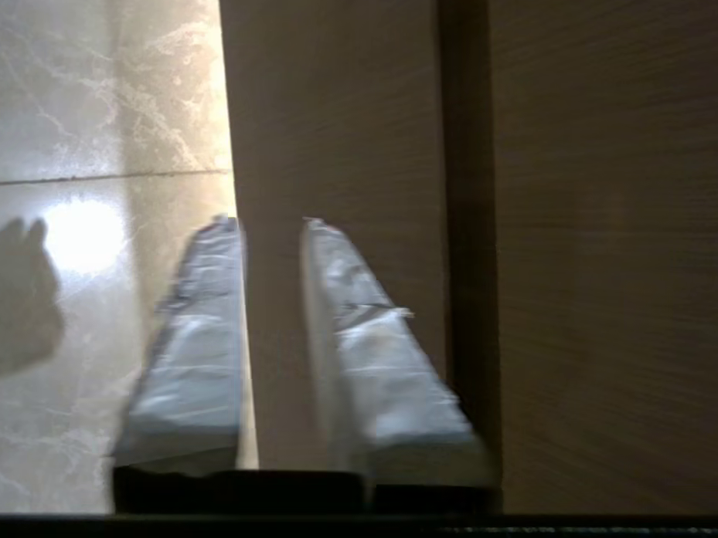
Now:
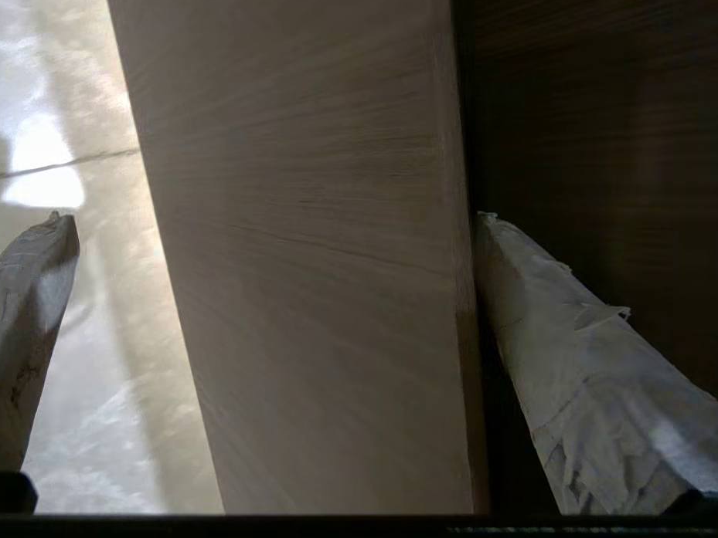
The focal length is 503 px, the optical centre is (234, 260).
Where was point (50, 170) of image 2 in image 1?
[109, 179]
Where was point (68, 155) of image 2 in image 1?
[124, 170]
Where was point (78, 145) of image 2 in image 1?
[132, 163]
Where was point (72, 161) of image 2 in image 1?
[126, 175]
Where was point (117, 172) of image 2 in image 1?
[159, 188]
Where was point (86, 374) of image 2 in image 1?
[112, 347]
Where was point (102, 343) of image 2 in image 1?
[128, 322]
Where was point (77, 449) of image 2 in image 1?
[95, 411]
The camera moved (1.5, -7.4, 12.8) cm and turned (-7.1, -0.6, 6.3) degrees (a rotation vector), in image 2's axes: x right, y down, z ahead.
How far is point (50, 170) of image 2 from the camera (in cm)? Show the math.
Same point in image 1: (109, 179)
Lens distortion: small
With the camera's turn undone = (109, 179) rotated by (7.1, 0.6, -6.3) degrees = (100, 128)
Shift in x = 100 − 50 = 50 px
Pixels from centre = 100 − 234 = -134 px
Depth = (focal length × move right − pixels from centre × move ahead) / shift = (503 × 1.5 − (-134) × 12.8) / 50 = (754.5 − (-1715.2)) / 50 = 2469.7 / 50 = 49.4 cm
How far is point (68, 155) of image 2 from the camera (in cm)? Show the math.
Same point in image 1: (124, 170)
Lens distortion: small
With the camera's turn undone = (124, 170) rotated by (7.1, 0.6, -6.3) degrees = (113, 117)
Shift in x = 113 − 68 = 45 px
Pixels from centre = 113 − 234 = -121 px
Depth = (focal length × move right − pixels from centre × move ahead) / shift = (503 × 1.5 − (-121) × 12.8) / 45 = (754.5 − (-1548.8)) / 45 = 2303.3 / 45 = 51.2 cm
